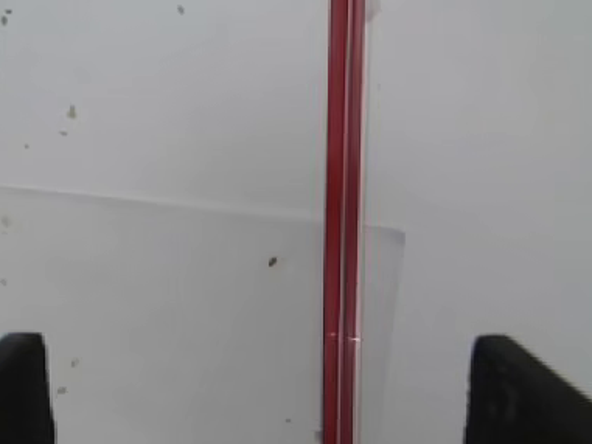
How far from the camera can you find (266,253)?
238mm

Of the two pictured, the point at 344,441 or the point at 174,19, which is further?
the point at 344,441

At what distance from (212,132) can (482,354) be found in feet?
0.451

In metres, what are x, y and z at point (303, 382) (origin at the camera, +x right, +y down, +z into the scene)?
(0.002, 0.051, 0.245)

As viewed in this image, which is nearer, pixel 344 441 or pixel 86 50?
pixel 86 50

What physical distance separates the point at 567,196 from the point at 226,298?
11.0 cm

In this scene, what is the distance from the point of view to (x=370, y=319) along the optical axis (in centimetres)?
24.2

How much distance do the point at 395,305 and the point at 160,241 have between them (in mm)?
76

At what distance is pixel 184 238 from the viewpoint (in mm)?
237

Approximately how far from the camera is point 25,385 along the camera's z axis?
106mm

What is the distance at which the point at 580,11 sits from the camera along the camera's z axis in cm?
22.7

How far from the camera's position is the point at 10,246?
9.31 inches

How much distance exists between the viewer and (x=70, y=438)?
0.812 feet

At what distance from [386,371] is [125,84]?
122 millimetres

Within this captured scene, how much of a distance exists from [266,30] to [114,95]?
0.051 m

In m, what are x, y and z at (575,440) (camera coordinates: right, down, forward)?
(0.031, 0.024, 0.088)

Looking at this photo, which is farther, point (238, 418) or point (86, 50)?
point (238, 418)

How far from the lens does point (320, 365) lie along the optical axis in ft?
0.802

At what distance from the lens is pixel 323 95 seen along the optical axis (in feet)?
0.755

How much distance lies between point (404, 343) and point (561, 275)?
5.3cm

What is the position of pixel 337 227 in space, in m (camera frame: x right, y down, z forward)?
(0.013, 0.002, 0.237)
